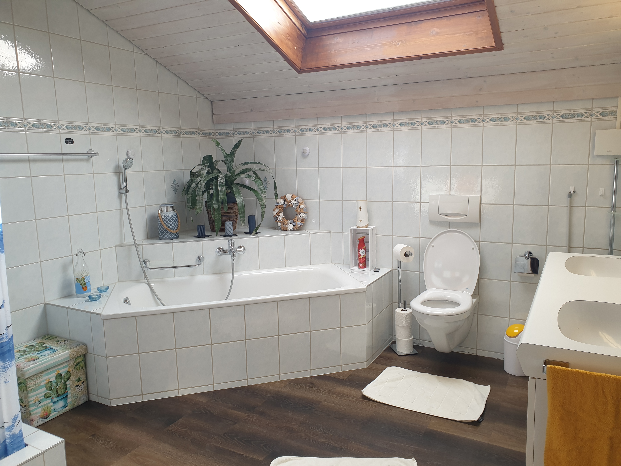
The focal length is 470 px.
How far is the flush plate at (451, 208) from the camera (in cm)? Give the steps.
Opposite edges: (428, 207), (480, 209)
Actual size ≈ 34.6 cm
Apparent size = √((480 - 428)² + (209 - 207)²) = 52 px
Distance = focal length × actual size / apparent size = 470 × 34.6 / 52 = 312.7 cm
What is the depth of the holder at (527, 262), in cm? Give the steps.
Opposite edges: (514, 263), (538, 263)
Actual size ≈ 15.4 cm
Apparent size = 538 - 514 = 24 px
Distance = focal length × actual size / apparent size = 470 × 15.4 / 24 = 301.6 cm
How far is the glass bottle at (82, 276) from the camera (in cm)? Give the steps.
Opposite edges: (79, 248), (84, 297)
Actual size ≈ 30.1 cm
Apparent size = √((84 - 79)² + (297 - 248)²) = 49 px
Distance = focal length × actual size / apparent size = 470 × 30.1 / 49 = 288.7 cm
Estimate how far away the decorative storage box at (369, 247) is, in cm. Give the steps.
Opposite edges: (363, 227), (363, 270)
Actual size ≈ 31.4 cm
Apparent size = 270 - 227 = 43 px
Distance = focal length × actual size / apparent size = 470 × 31.4 / 43 = 343.2 cm
